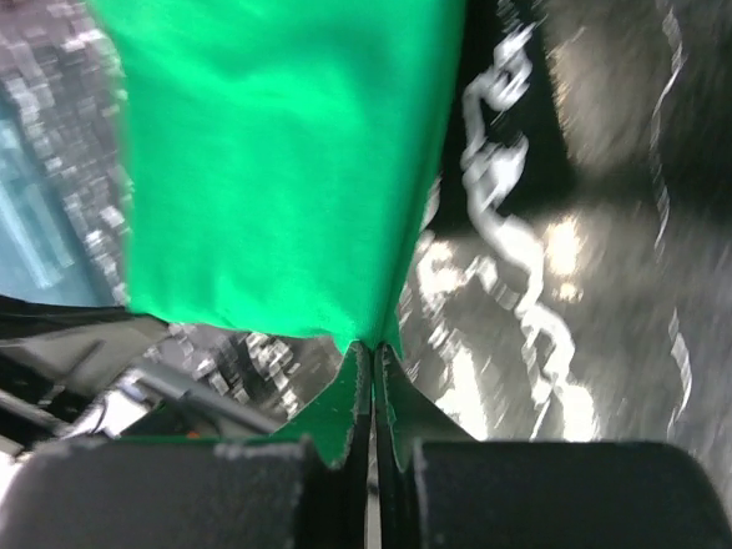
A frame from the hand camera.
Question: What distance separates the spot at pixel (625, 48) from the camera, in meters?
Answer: The range from the camera to the spot at pixel (625, 48) is 0.136 m.

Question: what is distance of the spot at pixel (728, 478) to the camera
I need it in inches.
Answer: Measured from the camera, the spot at pixel (728, 478) is 6.7 in away.

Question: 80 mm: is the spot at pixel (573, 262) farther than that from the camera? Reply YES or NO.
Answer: YES

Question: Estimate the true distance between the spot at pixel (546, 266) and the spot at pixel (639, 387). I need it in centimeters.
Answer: The actual distance between the spot at pixel (546, 266) and the spot at pixel (639, 387) is close to 5.7 cm.

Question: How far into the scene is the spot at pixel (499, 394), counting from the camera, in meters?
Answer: The camera sees the spot at pixel (499, 394) at a depth of 0.229 m.

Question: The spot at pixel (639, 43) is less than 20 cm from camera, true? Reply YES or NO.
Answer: YES

